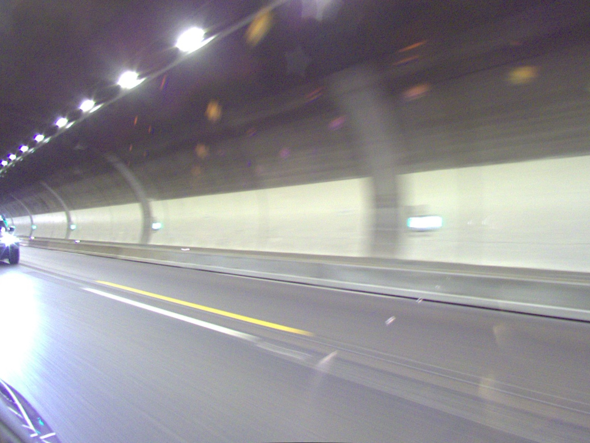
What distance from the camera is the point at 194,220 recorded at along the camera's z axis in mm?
22623

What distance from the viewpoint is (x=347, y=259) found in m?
14.3

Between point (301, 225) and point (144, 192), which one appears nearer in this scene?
point (301, 225)

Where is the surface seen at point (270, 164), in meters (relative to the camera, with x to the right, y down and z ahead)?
(-1.11, -2.51, 16.70)

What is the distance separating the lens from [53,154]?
29.2m

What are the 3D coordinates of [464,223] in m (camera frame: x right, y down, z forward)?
(5.40, 0.08, 11.48)

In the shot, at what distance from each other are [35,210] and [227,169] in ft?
146

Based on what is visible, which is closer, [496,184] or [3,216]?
[496,184]

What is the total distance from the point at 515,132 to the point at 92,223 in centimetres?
3581

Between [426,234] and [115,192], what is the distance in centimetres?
2506

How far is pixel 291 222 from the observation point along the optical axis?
1679 centimetres

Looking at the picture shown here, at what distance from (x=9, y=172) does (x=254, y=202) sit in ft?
116

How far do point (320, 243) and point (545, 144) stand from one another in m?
8.59

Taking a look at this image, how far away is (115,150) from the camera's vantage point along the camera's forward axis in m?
23.7

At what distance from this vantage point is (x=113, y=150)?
23.9m

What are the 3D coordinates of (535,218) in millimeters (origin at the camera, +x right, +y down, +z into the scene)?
(6810, -84, 10146)

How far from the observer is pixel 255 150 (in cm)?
1672

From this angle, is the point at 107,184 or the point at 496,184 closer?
the point at 496,184

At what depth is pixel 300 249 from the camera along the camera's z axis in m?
16.1

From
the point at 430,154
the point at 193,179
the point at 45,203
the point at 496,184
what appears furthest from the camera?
the point at 45,203

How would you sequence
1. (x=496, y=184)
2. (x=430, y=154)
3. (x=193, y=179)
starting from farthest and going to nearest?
(x=193, y=179)
(x=430, y=154)
(x=496, y=184)

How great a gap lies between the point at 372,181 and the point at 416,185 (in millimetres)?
1695

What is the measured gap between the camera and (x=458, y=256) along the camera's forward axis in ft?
37.5
